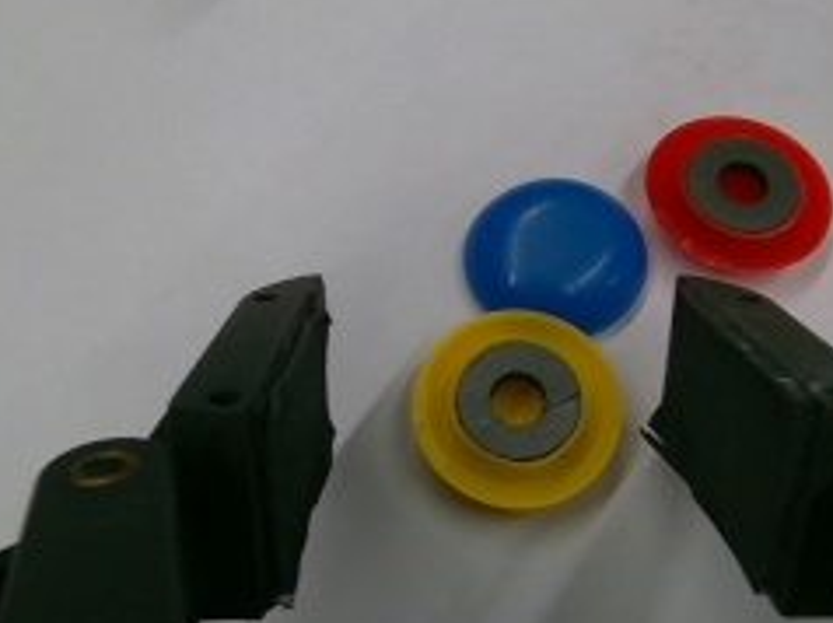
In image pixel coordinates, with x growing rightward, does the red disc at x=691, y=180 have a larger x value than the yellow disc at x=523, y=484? yes
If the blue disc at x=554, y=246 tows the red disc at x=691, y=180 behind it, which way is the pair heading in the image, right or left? left
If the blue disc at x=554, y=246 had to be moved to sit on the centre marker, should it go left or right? left
